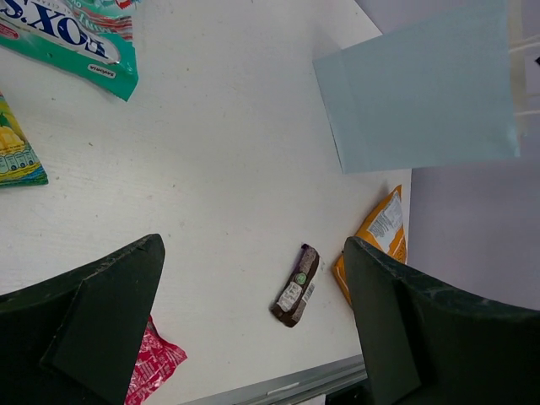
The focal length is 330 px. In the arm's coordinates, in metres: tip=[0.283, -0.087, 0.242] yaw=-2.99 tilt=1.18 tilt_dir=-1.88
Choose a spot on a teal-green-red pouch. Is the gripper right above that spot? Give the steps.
Teal-green-red pouch: at (83, 37)
Spot straight below the gripper: (80, 238)
Gap right in the picture: about -0.022 m
Gap up in the picture: about 0.164 m
Picture right, in the arm's axes = (cos(yaw), sin(yaw)) = (cos(-2.99), sin(-2.99)) = (-0.989, -0.151)
Picture up, in the arm's axes = (-sin(yaw), cos(yaw)) = (0.151, -0.989)
Move = gap right * picture right + gap up * picture up = -0.022 * (-0.989, -0.151) + 0.164 * (0.151, -0.989) = (0.047, -0.159) m
Target = tip + move = (0.283, -0.087) + (0.047, -0.159) = (0.330, -0.246) m
Length of the move = sqrt(0.047^2 + (-0.159)^2) = 0.166 m
Lined up (within 0.02 m)? 0.166 >= 0.02, so no
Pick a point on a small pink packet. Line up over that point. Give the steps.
Small pink packet: at (160, 358)
Spot straight below the gripper: (80, 238)
Gap right in the picture: about 0.072 m
Gap up in the picture: about -0.119 m
Picture right, in the arm's axes = (cos(yaw), sin(yaw)) = (cos(-2.99), sin(-2.99)) = (-0.989, -0.151)
Picture up, in the arm's axes = (-sin(yaw), cos(yaw)) = (0.151, -0.989)
Move = gap right * picture right + gap up * picture up = 0.072 * (-0.989, -0.151) + (-0.119) * (0.151, -0.989) = (-0.089, 0.107) m
Target = tip + move = (0.283, -0.087) + (-0.089, 0.107) = (0.194, 0.020) m
Length of the move = sqrt((-0.089)^2 + 0.107^2) = 0.139 m
Lined up before moving (within 0.02 m)? 0.139 >= 0.02, so no
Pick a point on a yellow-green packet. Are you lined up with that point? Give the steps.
Yellow-green packet: at (21, 169)
Spot straight below the gripper: (80, 238)
Gap right in the picture: about -0.054 m
Gap up in the picture: about 0.054 m
Picture right, in the arm's axes = (cos(yaw), sin(yaw)) = (cos(-2.99), sin(-2.99)) = (-0.989, -0.151)
Picture up, in the arm's axes = (-sin(yaw), cos(yaw)) = (0.151, -0.989)
Move = gap right * picture right + gap up * picture up = -0.054 * (-0.989, -0.151) + 0.054 * (0.151, -0.989) = (0.062, -0.045) m
Target = tip + move = (0.283, -0.087) + (0.062, -0.045) = (0.345, -0.132) m
Length of the move = sqrt(0.062^2 + (-0.045)^2) = 0.077 m
Lined up (within 0.02 m)? 0.077 >= 0.02, so no
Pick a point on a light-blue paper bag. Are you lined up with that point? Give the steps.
Light-blue paper bag: at (417, 96)
Spot straight below the gripper: (80, 238)
Gap right in the picture: about 0.372 m
Gap up in the picture: about 0.200 m
Picture right, in the arm's axes = (cos(yaw), sin(yaw)) = (cos(-2.99), sin(-2.99)) = (-0.989, -0.151)
Picture up, in the arm's axes = (-sin(yaw), cos(yaw)) = (0.151, -0.989)
Move = gap right * picture right + gap up * picture up = 0.372 * (-0.989, -0.151) + 0.200 * (0.151, -0.989) = (-0.338, -0.254) m
Target = tip + move = (0.283, -0.087) + (-0.338, -0.254) = (-0.055, -0.341) m
Length of the move = sqrt((-0.338)^2 + (-0.254)^2) = 0.423 m
Lined up (within 0.02 m)? 0.423 >= 0.02, so no
